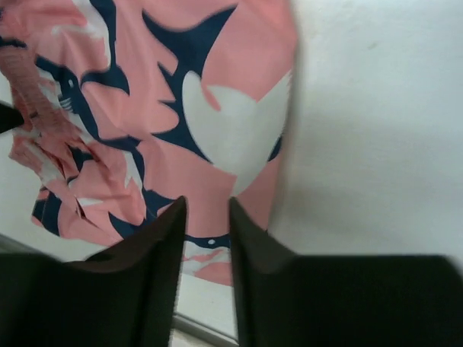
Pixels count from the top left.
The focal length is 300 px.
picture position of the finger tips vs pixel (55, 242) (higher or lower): higher
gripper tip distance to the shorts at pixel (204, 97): 0.066 m
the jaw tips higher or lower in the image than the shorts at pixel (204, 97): lower
